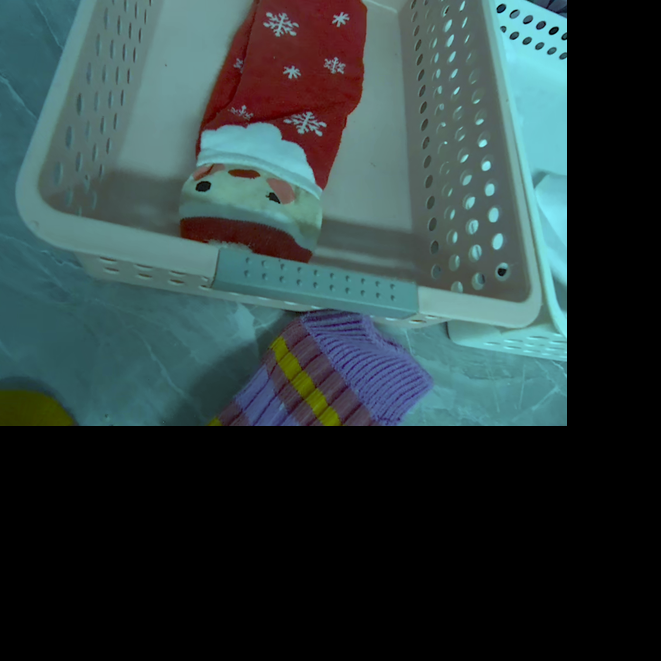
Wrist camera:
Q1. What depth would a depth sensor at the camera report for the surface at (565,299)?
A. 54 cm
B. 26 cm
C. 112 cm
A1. B. 26 cm

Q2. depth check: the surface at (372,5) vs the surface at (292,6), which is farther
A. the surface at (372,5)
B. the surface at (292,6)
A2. A. the surface at (372,5)

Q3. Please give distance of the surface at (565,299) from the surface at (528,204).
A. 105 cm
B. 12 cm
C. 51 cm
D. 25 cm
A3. B. 12 cm

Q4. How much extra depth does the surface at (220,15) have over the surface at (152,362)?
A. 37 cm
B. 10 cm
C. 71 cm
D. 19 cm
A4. B. 10 cm

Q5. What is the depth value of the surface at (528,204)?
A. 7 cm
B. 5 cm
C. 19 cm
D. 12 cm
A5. C. 19 cm

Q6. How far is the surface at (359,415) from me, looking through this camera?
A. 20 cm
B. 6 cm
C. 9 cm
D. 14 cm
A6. A. 20 cm

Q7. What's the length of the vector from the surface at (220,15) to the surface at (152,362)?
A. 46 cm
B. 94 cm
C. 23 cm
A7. C. 23 cm

